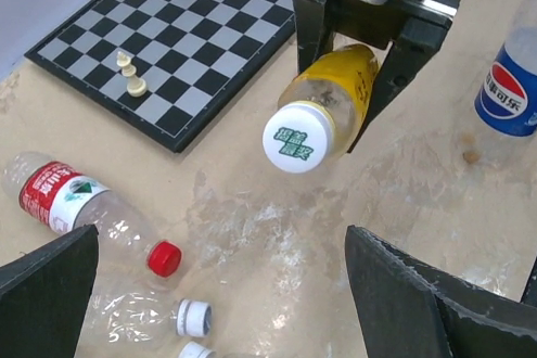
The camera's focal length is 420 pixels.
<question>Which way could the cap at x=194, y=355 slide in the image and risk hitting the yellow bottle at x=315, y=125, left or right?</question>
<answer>right</answer>
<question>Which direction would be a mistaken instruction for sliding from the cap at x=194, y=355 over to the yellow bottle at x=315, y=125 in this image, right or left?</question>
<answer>left</answer>
